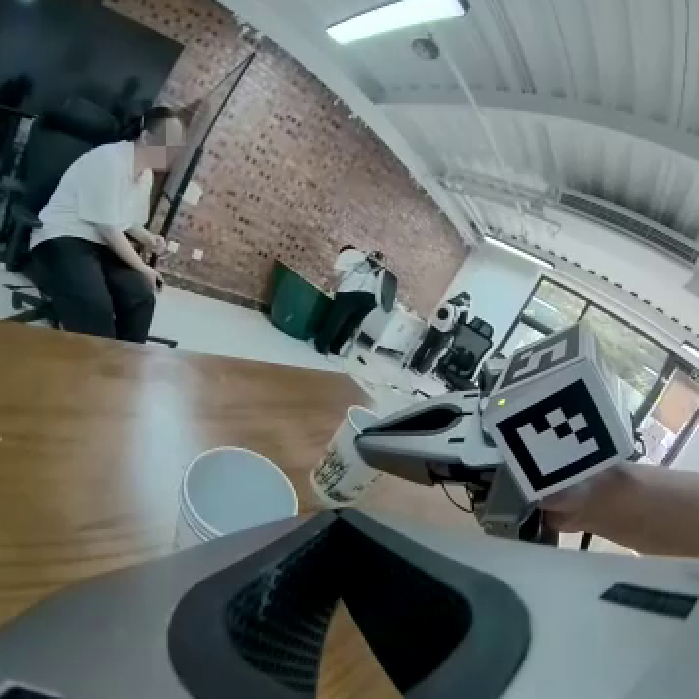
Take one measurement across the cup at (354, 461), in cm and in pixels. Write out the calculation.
Actual span ≈ 5.3 cm
Endpoints: (328, 446), (378, 475)
Apparent span = √((378 − 328)² + (475 − 446)²) = 58 px
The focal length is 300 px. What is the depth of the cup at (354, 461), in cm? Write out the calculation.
Depth = focal length × actual span ÷ apparent span = 300 × 5.3 ÷ 58 = 27.4 cm
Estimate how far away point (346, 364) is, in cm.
324.9
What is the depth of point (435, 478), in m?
0.200
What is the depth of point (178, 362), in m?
0.414
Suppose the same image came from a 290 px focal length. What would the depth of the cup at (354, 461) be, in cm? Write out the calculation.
Depth = focal length × actual span ÷ apparent span = 290 × 5.3 ÷ 58 = 26.5 cm
